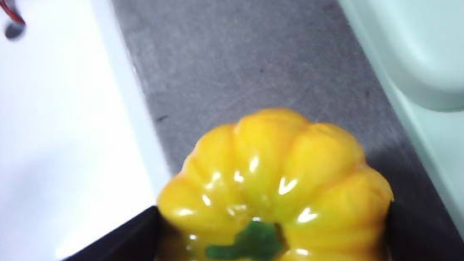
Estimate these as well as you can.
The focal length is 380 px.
<question>Sideways, where's the short green stem compared to the fingertips?</question>
<answer>left by 0.2 inches</answer>
